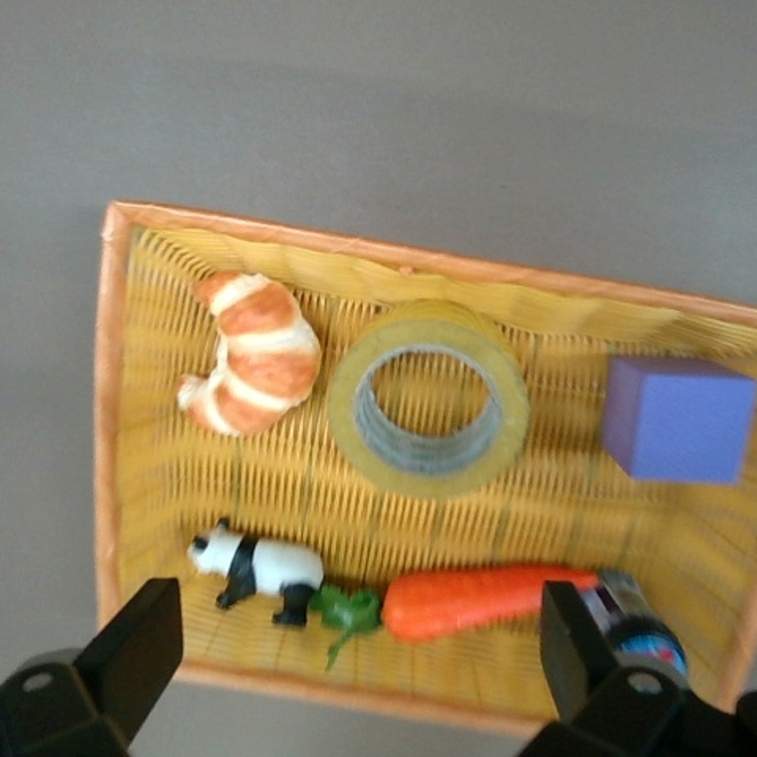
Input: Pushing the tape in a straight line until it touches the croissant: which way does the tape travel in the camera's view, left or right?
Output: Left
Input: Nudge the croissant a little leftward in the picture: are the tape and the croissant then closer together or further apart?
Output: Further apart
